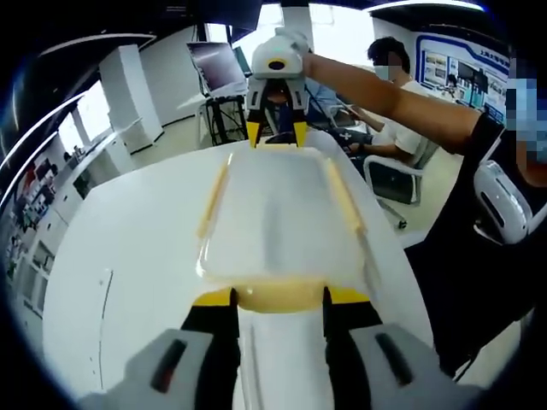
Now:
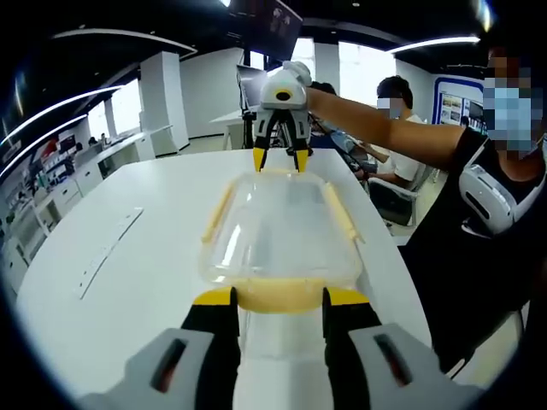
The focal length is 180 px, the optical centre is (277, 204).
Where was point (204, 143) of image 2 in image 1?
[178, 128]
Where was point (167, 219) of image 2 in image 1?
[139, 288]
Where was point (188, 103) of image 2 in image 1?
[155, 91]
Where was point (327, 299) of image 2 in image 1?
on the gripper
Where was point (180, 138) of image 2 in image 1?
[153, 129]
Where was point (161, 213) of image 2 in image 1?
[130, 277]
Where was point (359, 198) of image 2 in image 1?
[375, 223]
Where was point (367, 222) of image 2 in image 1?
[390, 268]
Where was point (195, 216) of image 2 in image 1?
[167, 285]
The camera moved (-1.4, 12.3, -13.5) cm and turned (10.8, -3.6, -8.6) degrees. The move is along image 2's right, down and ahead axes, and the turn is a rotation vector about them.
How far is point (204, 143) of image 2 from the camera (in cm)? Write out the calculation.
Same point in image 1: (178, 128)
Lens distortion: too large to triangulate
Depth ≈ 401.3 cm
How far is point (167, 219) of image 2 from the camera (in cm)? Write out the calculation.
Same point in image 1: (139, 288)
Lens distortion: too large to triangulate
Depth ≈ 35.0 cm
